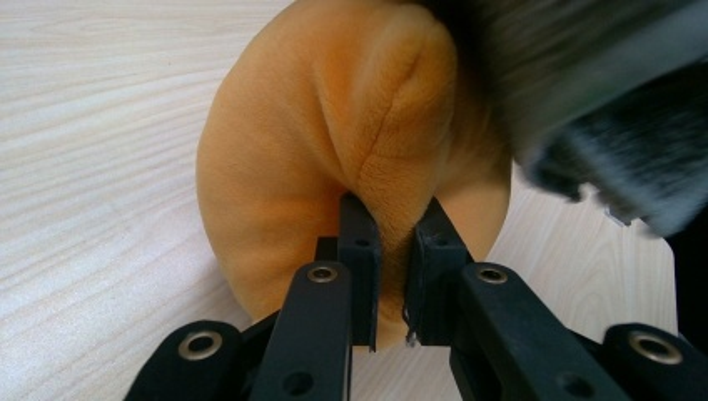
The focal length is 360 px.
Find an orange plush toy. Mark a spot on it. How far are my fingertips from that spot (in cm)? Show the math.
Where the fingertips would meet: at (385, 224), depth ≈ 11.4 cm
Orange plush toy: at (349, 109), depth ≈ 8.0 cm
Forward = object depth - fingertip depth = 8.0 - 11.4 = -3.4 cm
Right of the fingertips ≈ -1.1 cm
Down from the fingertips ≈ -2.7 cm
Total distance = √(forward² + right² + down²) = √((-3.4)² + (-1.1)² + (-2.7)²) = 4.5 cm
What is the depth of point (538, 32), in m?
0.084
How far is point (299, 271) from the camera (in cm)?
7.3
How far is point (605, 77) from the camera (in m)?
0.080
